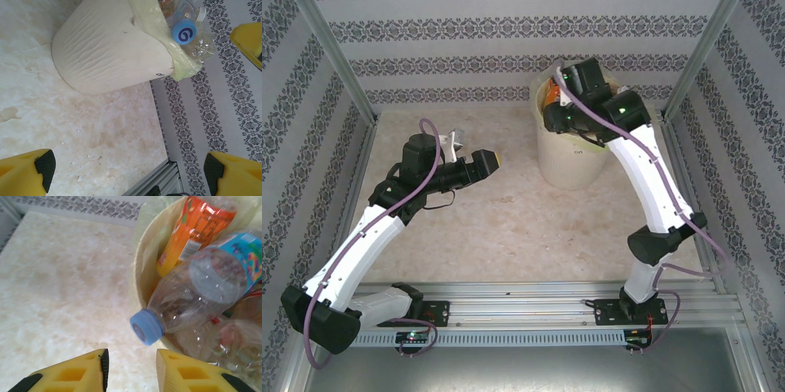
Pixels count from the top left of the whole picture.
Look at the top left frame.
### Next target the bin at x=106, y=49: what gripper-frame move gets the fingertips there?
Should be 4.1 centimeters left, 2.5 centimeters up and 23.3 centimeters forward.

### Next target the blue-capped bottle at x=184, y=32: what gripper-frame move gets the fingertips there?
Should be 7.4 centimeters right, 5.8 centimeters up and 16.5 centimeters forward.

